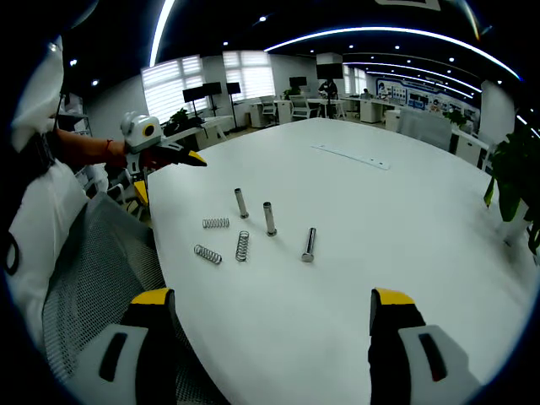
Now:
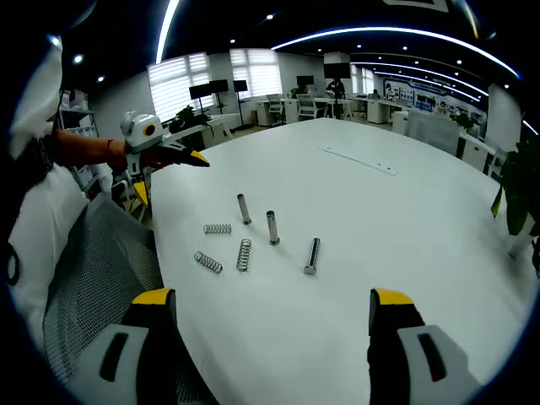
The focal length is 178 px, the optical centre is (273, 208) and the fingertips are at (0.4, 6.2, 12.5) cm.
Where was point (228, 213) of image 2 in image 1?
[225, 208]
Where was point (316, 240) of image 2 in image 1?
[313, 230]
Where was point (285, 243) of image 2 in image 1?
[282, 234]
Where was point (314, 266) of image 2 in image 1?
[311, 253]
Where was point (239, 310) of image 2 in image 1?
[239, 299]
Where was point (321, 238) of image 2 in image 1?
[317, 228]
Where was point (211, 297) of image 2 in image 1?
[211, 288]
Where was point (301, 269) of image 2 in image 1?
[299, 257]
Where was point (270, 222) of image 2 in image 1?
[267, 213]
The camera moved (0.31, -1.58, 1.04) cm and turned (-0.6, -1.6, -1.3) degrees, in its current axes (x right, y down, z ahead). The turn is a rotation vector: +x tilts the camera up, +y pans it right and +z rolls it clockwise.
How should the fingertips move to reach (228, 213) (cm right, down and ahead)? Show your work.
Match in image 1: (225, 208)
Lens distortion: small
Corrected for the turn = (225, 208) rotated by (0.6, 1.6, 1.3) degrees = (230, 205)
Parallax in y = 205 − 213 = -8 px, too small to triangulate
Depth ≈ 36.3 cm
Right of the camera ≈ -9.4 cm
Down from the camera ≈ 0.9 cm
From the fingertips = (right, down, depth) − fingertips = (-9.4, 0.9, 36.3) − (0.4, 6.2, 12.5) = (-9.8, -5.3, 23.8) cm
Would the fingertips close on that exact spot? no
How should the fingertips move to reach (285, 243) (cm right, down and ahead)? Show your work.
Match in image 1: (282, 234)
Lens distortion: small
Corrected for the turn = (282, 234) rotated by (0.6, 1.6, 1.3) degrees = (286, 232)
Parallax in y = 232 − 243 = -11 px
Pixels from centre = 232 − 208 = 24 px
Depth = (focal length × move down − pixels from centre × move ahead) ÷ parallax = (178 × (-1.58) − 24 × 1.04) ÷ (-11) = (-281.24 − 24.96) ÷ (-11) = -306.2 ÷ (-11) = 27.8 cm
Right of the camera = (x − centre x) × depth ÷ focal length = (285 − 273) × 27.8 ÷ 178 = 1.9 cm
Down from the camera = (y − centre y) × depth ÷ focal length = (243 − 208) × 27.8 ÷ 178 = 5.5 cm
From the fingertips = (right, down, depth) − fingertips = (1.9, 5.5, 27.8) − (0.4, 6.2, 12.5) = (1.5, -0.7, 15.3) cm
Would the fingertips close on that exact spot? no
